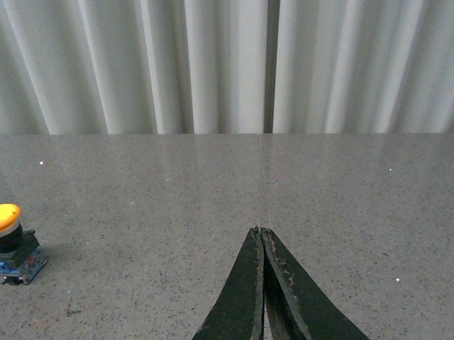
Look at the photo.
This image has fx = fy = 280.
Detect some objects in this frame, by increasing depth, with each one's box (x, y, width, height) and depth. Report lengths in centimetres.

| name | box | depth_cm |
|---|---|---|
| black toy with yellow top | [0, 204, 48, 81] | 27.8 |
| white curtain | [0, 0, 454, 134] | 59.6 |

